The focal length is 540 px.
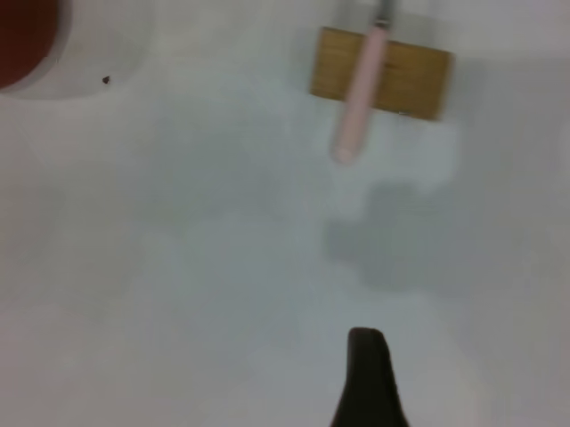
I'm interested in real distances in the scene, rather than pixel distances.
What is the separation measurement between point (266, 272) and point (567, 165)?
17.1 cm

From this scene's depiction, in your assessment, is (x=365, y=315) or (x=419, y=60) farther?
(x=365, y=315)

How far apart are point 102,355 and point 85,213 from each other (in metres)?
0.09

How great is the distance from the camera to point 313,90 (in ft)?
0.90

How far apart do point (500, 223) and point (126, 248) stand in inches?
8.41

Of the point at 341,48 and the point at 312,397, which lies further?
the point at 312,397

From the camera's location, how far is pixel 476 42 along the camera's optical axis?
0.28 metres

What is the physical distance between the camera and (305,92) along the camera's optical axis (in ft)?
0.98

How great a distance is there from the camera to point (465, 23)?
28.3 cm

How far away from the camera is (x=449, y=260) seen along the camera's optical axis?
0.980 feet

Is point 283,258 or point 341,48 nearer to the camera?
point 341,48

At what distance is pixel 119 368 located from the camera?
33.6 centimetres

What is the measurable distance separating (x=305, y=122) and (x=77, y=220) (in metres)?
0.15

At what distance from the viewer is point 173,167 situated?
315 millimetres

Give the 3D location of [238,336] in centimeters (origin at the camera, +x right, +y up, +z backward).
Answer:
(-2.5, -7.1, -32.2)

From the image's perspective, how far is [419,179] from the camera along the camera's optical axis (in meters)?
0.30

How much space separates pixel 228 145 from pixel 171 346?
0.13 metres

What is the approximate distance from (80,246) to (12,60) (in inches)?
4.42

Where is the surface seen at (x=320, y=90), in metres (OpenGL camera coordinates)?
(0.020, 0.065, -0.273)

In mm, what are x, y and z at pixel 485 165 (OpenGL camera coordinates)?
(109, 28, -290)

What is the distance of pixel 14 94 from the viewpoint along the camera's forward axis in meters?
0.32
